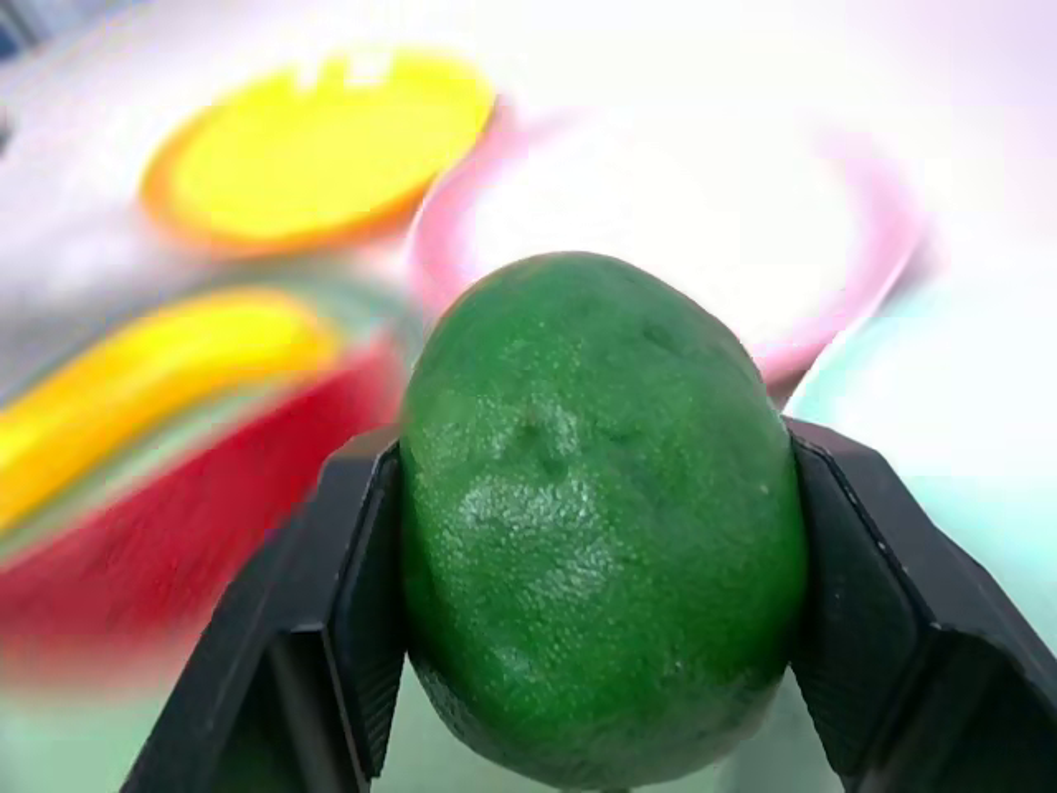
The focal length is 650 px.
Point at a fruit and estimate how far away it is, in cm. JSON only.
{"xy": [606, 549], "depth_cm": 6.5}
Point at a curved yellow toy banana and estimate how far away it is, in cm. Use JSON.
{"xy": [134, 380], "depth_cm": 24.7}
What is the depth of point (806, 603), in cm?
7.5
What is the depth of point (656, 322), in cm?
8.0
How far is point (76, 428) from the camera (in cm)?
23.8
